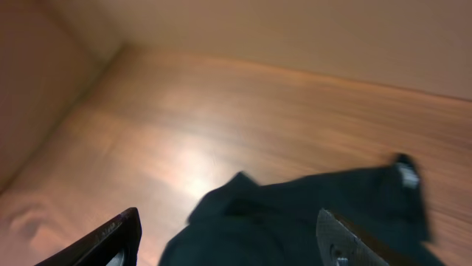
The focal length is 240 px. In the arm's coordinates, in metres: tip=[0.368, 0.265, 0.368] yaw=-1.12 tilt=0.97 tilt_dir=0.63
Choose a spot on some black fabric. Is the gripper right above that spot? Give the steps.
Black fabric: pixel (251, 228)
Where the gripper would land: (286, 258)
Offset right in the image ≈ -0.060 m
Offset up in the image ≈ 0.050 m
Image right, in the arm's axes = (cos(yaw), sin(yaw)) = (cos(-1.12), sin(-1.12)) = (0.436, -0.900)
Image up, in the arm's axes = (-sin(yaw), cos(yaw)) = (0.900, 0.436)
Move = offset right × image right + offset up × image up = -0.060 × (0.436, -0.900) + 0.050 × (0.900, 0.436) = (0.019, 0.076) m
Target = tip + move = (0.368, 0.265) + (0.019, 0.076) = (0.387, 0.341) m
Length of the move = √(0.019² + 0.076²) = 0.078 m
Lined up (within 0.02 m)? 0.078 ≥ 0.02, so no
